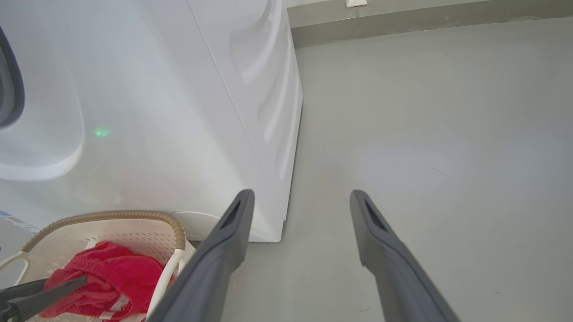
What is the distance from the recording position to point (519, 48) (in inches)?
26.60

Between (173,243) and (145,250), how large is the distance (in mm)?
75

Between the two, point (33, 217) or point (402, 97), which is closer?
point (33, 217)

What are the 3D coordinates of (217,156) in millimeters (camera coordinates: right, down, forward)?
(-71, -5, 252)

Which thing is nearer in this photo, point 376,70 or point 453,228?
point 453,228

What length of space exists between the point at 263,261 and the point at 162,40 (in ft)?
1.19

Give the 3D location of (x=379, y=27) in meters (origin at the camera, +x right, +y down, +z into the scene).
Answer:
(0.329, -0.473, 0.873)

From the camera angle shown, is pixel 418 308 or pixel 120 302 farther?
pixel 120 302

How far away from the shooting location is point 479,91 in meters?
0.59

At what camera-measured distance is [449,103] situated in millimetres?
587

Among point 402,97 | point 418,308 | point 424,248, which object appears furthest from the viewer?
point 402,97

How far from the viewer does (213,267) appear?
68 mm

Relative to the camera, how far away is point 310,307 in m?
0.35

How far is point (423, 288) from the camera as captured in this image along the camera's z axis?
6.1 centimetres

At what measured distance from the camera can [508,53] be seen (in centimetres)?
67.4

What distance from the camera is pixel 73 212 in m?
0.41

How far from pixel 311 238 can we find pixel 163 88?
33.6 centimetres

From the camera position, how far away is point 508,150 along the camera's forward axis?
46.1 cm

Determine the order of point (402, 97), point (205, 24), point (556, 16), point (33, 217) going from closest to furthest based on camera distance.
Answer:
1. point (205, 24)
2. point (33, 217)
3. point (402, 97)
4. point (556, 16)

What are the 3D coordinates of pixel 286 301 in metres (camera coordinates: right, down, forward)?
(0.000, 0.220, 0.365)

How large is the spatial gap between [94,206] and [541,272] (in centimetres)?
67.6

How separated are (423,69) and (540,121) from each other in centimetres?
31.7

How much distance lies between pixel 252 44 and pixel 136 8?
0.19 meters
